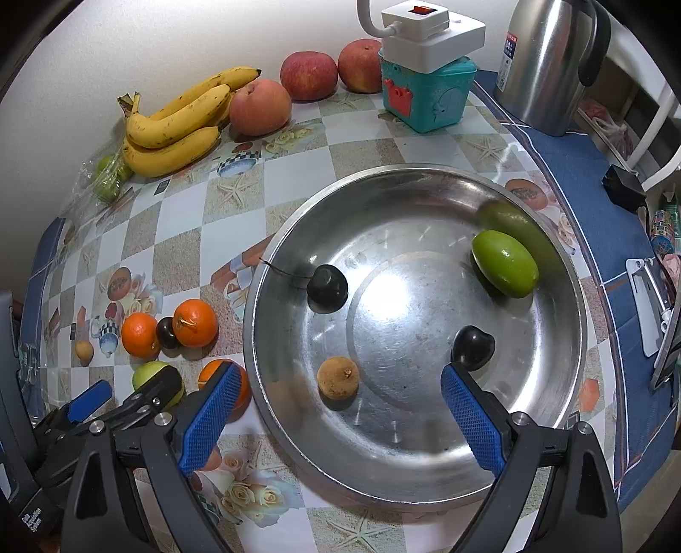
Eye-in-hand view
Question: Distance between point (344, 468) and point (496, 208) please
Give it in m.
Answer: The estimated distance from point (496, 208) to point (344, 468) is 0.213 m.

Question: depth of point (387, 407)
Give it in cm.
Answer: The camera is separated from point (387, 407) by 16.1 cm.

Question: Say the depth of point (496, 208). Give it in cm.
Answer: Relative to the camera, point (496, 208) sits at a depth of 17.0 cm.

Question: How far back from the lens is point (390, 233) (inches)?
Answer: From the lens, point (390, 233) is about 7.7 in away.

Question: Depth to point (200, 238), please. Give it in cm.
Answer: The estimated depth of point (200, 238) from the camera is 22.1 cm.

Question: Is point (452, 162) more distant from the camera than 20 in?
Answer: no

